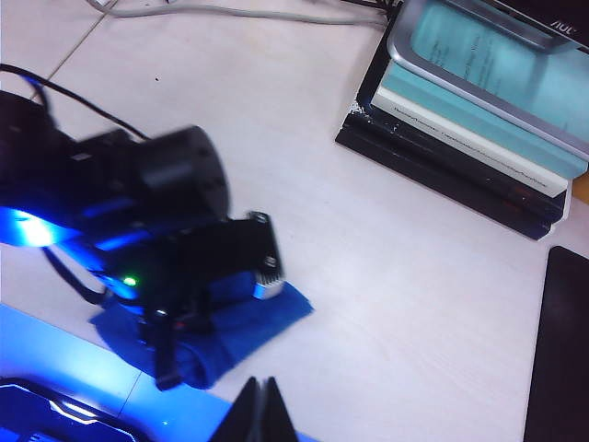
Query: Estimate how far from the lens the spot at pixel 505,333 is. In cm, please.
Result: Its depth is about 49.2 cm.
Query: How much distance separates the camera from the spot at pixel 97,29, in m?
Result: The camera is 0.512 m from the spot at pixel 97,29.
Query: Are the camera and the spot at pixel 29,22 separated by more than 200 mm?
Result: Yes
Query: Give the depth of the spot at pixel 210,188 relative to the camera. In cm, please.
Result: Roughly 25.5 cm from the viewpoint.
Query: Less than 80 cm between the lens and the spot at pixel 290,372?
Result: Yes
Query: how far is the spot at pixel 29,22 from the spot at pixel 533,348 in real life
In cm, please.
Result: Close to 70.7 cm.
